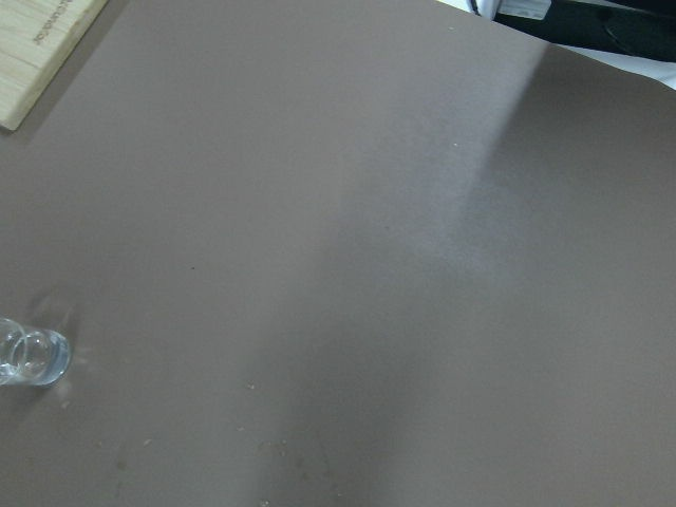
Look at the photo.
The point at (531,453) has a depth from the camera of 37.7cm.
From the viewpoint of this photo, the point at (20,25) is 47.7cm away.
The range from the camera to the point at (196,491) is 38.0cm.
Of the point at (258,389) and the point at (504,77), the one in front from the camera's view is the point at (258,389).
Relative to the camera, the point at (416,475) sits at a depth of 37.7cm.
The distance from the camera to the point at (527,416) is 38.4cm.
